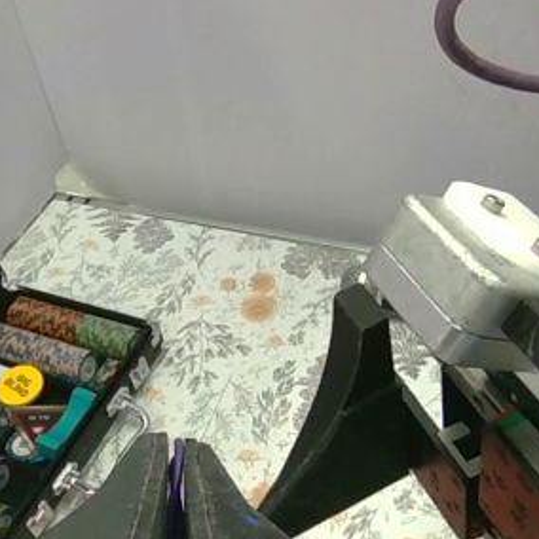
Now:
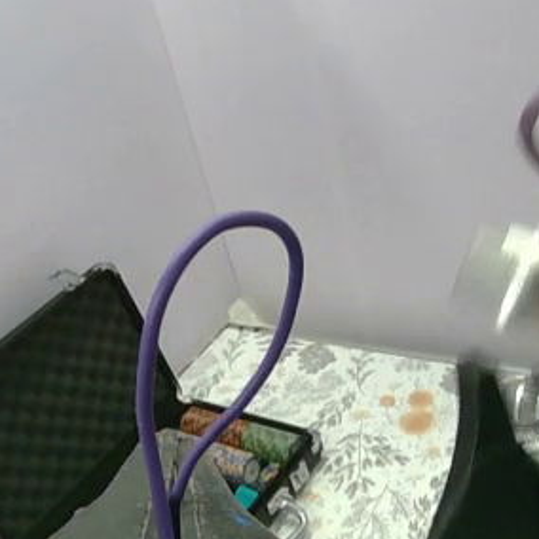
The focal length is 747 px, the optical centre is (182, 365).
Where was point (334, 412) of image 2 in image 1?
[174, 298]
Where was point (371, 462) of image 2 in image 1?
[213, 352]
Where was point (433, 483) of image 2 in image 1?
[276, 374]
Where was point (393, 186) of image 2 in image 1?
[236, 46]
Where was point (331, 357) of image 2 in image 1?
[168, 235]
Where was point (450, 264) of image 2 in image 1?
[294, 136]
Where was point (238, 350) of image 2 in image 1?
[67, 225]
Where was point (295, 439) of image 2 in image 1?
[133, 332]
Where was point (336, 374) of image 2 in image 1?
[175, 254]
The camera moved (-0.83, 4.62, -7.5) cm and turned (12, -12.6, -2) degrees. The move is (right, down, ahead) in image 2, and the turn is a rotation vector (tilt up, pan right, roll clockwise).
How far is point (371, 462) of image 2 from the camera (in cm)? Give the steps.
Same point in image 1: (213, 352)
Lens distortion: small
Corrected for the turn = (213, 352) rotated by (-12, 12.6, 2) degrees = (382, 517)
Disparity in y = 517 − 462 = 55 px
Pixels from centre = 517 − 365 = 152 px
Depth = (focal length × move down − pixels from centre × move ahead) ÷ disparity = (747 × 4.62 − 152 × (-7.5)) ÷ 55 = (3451.14 − (-1140)) ÷ 55 = 4591.14 ÷ 55 = 83.5 cm
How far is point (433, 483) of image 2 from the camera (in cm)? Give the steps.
Same point in image 1: (276, 374)
Lens distortion: small
Corrected for the turn = (276, 374) rotated by (-12, 12.6, 2) degrees = (453, 545)
Disparity in y = 545 − 483 = 62 px
Pixels from centre = 545 − 365 = 180 px
Depth = (focal length × move down − pixels from centre × move ahead) ÷ disparity = (747 × 4.62 − 180 × (-7.5)) ÷ 62 = (3451.14 − (-1350)) ÷ 62 = 4801.14 ÷ 62 = 77.4 cm
